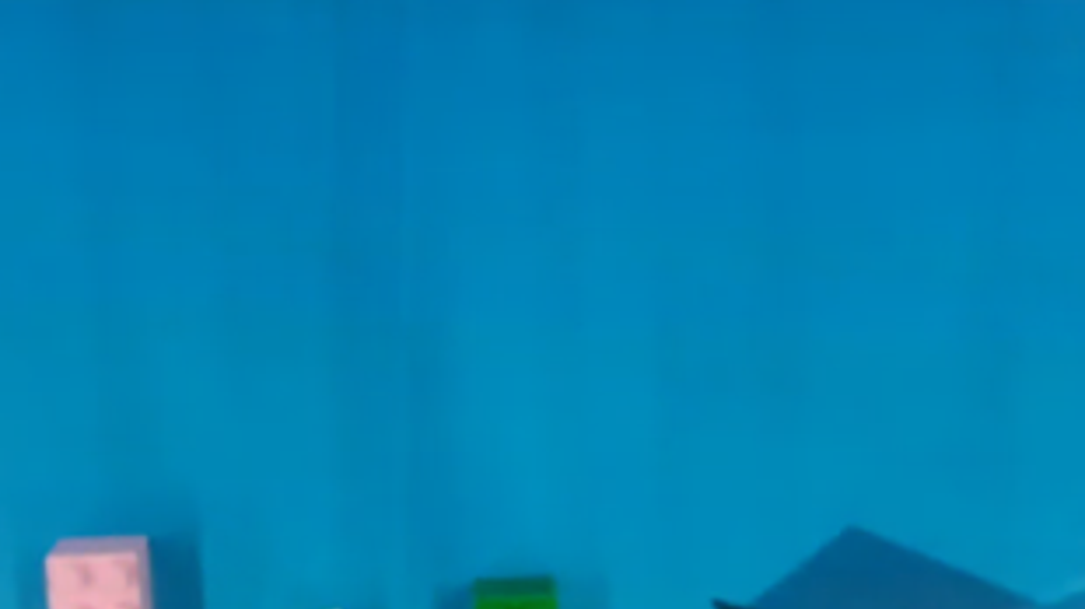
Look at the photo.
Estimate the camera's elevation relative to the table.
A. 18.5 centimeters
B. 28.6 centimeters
B.
